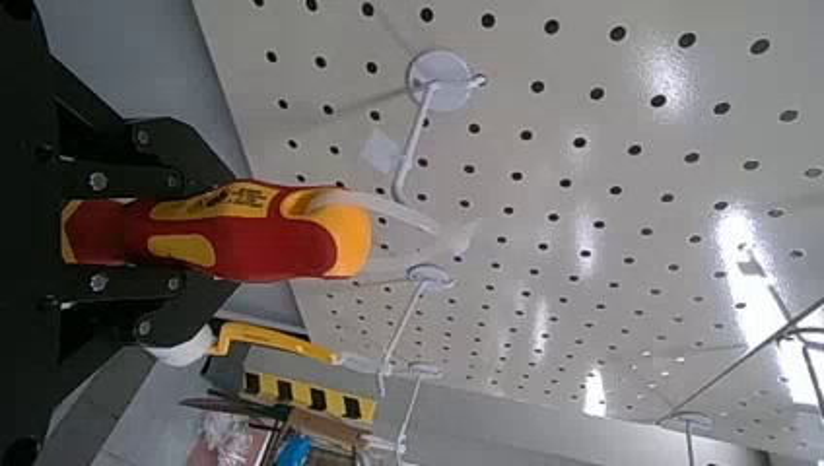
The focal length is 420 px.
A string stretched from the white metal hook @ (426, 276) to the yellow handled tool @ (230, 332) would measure 15.6 cm.
